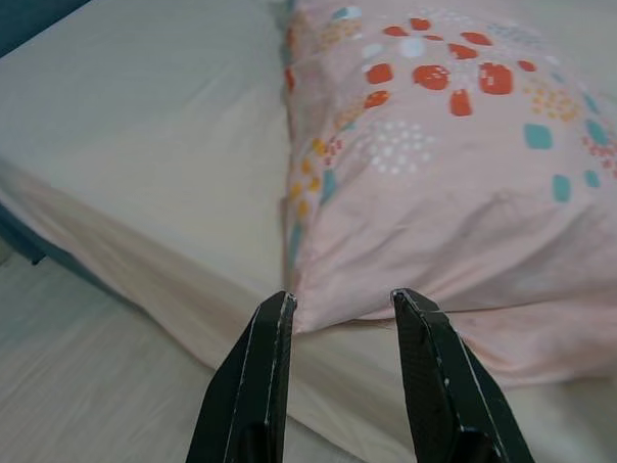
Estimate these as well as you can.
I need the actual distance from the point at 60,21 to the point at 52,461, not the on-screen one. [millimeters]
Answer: 835 mm
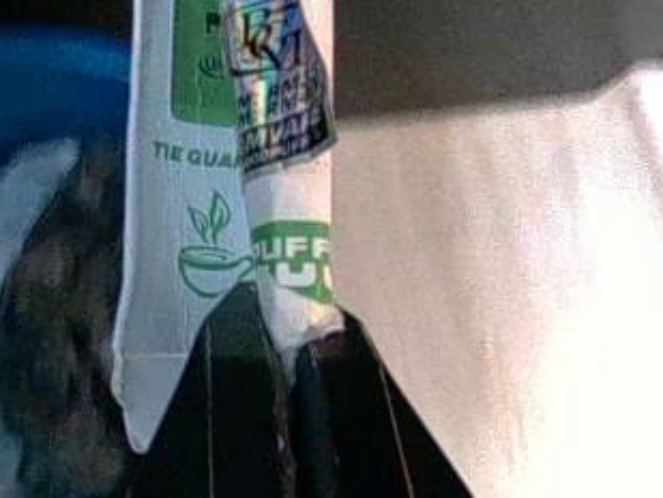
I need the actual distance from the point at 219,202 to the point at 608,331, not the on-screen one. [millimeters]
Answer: 679 mm
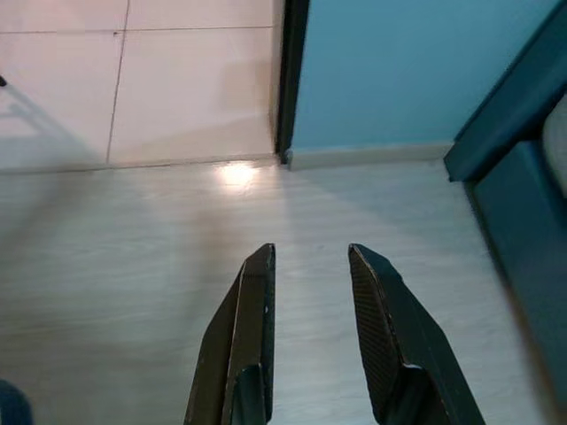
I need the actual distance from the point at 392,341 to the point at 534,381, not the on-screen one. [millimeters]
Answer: 903 mm
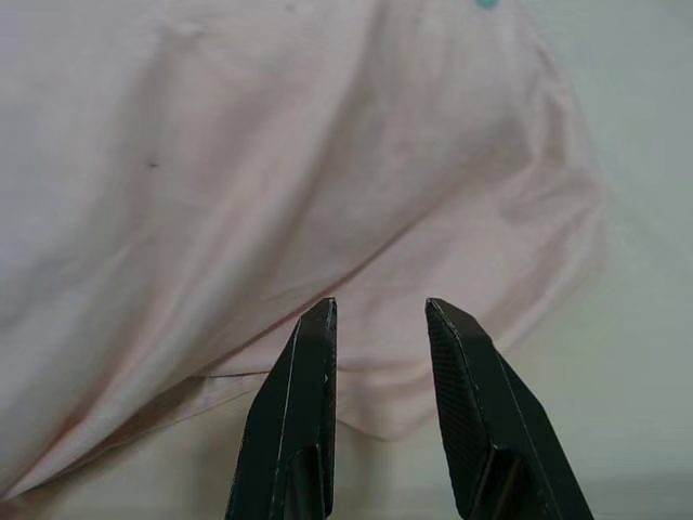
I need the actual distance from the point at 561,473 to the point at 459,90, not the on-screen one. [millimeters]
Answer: 165 mm
